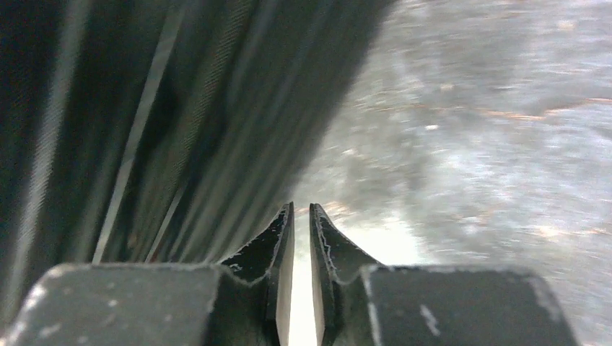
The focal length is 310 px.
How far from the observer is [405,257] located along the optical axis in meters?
0.191

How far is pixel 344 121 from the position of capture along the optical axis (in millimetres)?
218

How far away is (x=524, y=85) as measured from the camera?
0.522 ft

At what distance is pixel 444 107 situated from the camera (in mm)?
181

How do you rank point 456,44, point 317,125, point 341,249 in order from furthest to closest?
1. point 317,125
2. point 456,44
3. point 341,249

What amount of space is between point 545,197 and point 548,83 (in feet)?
0.187

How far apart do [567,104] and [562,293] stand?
0.298ft

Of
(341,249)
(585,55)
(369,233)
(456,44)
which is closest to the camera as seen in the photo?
(341,249)

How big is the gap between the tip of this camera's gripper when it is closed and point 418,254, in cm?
8.6

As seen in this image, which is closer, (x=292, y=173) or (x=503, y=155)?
(x=503, y=155)

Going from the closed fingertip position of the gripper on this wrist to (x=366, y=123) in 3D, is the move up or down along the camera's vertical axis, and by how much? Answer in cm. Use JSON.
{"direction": "up", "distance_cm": 5.0}

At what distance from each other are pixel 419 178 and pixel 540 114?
2.65 inches

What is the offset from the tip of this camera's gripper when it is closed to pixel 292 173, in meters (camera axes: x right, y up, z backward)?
(-0.008, 0.017, -0.092)

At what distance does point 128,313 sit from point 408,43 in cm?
20.6

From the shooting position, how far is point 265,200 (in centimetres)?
25.5

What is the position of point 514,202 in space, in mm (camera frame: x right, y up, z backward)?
(109, -15, -160)

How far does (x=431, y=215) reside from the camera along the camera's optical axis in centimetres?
18.3

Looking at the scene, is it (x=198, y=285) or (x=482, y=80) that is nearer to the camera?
(x=198, y=285)

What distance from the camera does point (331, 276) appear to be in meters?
0.066

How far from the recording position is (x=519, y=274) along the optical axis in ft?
0.110

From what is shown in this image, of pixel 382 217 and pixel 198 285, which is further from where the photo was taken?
pixel 382 217

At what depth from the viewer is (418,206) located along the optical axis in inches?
7.39

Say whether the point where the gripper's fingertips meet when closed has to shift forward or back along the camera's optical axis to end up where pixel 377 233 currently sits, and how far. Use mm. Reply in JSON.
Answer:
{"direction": "forward", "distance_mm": 53}

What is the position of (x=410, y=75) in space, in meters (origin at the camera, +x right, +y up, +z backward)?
(0.066, 0.061, -0.192)

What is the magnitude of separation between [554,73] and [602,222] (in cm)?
7.3

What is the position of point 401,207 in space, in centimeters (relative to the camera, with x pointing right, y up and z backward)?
(6.0, -2.1, -19.3)
